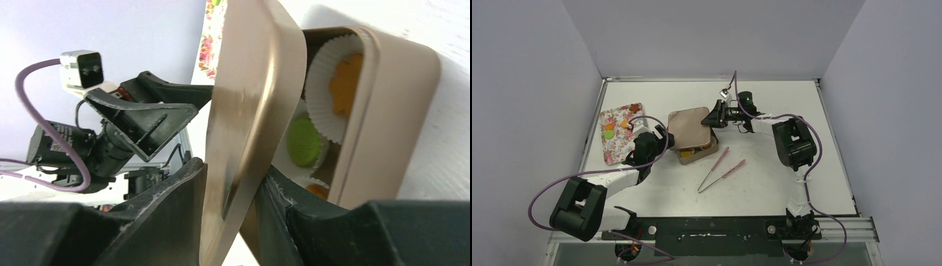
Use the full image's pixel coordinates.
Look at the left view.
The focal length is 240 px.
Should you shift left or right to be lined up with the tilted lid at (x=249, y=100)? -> Right
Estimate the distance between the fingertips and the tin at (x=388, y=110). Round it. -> Approximately 4 inches
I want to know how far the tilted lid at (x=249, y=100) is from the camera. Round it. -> Approximately 4 inches
